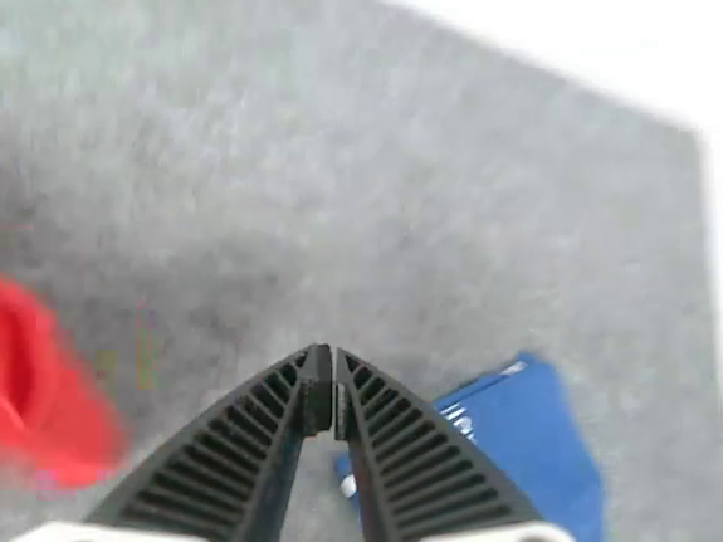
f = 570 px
> Would you say the grey felt-like mat seen at (332,157) lies more than 20 centimeters from where the camera is? (Y/N)
Y
> Would you say the surface at (39,145) lies more than 20 centimeters from where the camera is? (Y/N)
Y
> Would you say the surface at (63,150) lies more than 14 centimeters from where the camera is? (Y/N)
Y
> Would you say the surface at (581,315) lies more than 29 centimeters from where the camera is? (Y/N)
Y
> Would you say the surface at (509,286) lies more than 30 centimeters from where the camera is? (Y/N)
Y
> Would you say the surface at (317,87) lies more than 100 centimeters from where the camera is? (Y/N)
N
> Could you estimate how far the surface at (191,312) is from the camera?
Close to 35.2 centimeters.
> distance from camera to the surface at (680,6)?
The camera is 45.3 centimeters from the surface at (680,6).
